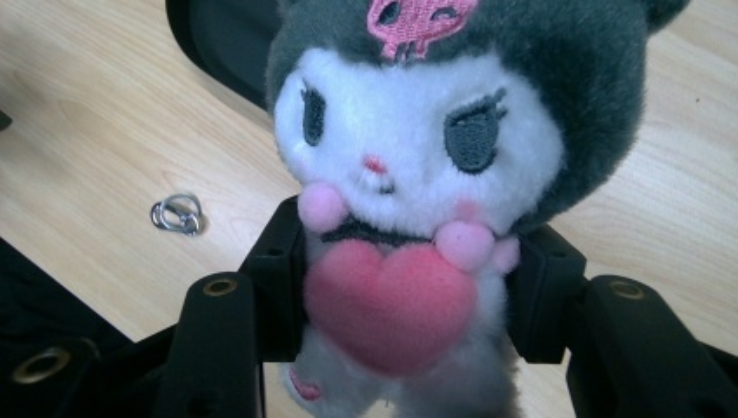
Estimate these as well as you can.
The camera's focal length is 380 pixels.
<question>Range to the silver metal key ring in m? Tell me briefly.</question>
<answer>0.311m.</answer>
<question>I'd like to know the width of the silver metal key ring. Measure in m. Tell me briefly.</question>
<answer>Maybe 0.030m.</answer>
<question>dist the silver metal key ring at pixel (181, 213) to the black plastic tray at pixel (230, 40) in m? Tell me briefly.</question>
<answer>About 0.148m, straight-line.</answer>
